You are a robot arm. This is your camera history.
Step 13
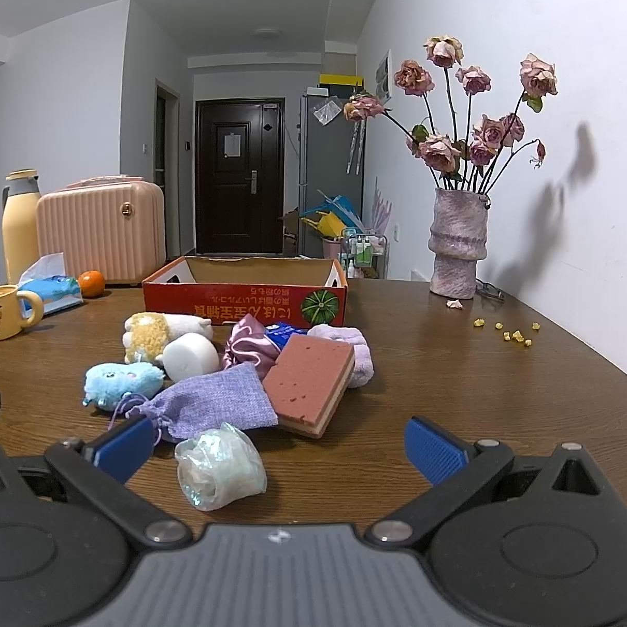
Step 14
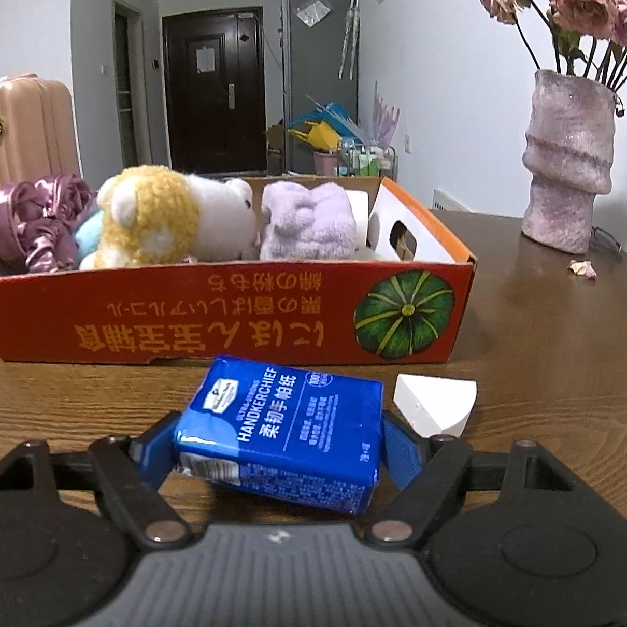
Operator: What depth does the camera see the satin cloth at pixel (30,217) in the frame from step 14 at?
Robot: 220 mm
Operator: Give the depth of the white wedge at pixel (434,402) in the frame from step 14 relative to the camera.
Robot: 177 mm
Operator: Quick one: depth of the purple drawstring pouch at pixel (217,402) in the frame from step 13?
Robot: 332 mm
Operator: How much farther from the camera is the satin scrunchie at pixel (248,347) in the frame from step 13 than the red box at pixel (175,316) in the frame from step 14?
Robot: 225 mm
